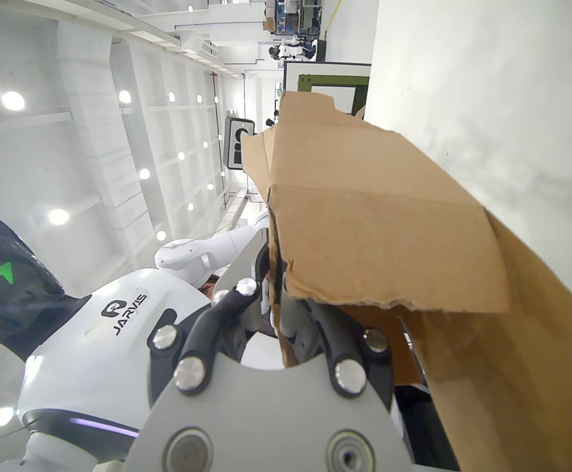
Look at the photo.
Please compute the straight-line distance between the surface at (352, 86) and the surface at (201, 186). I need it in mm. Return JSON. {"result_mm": 6757}
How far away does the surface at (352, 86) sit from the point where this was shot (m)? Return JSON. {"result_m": 0.866}
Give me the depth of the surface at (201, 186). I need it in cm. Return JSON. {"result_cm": 694.3}
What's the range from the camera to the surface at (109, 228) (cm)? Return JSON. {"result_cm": 438.8}
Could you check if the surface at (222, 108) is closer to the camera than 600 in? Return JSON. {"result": true}
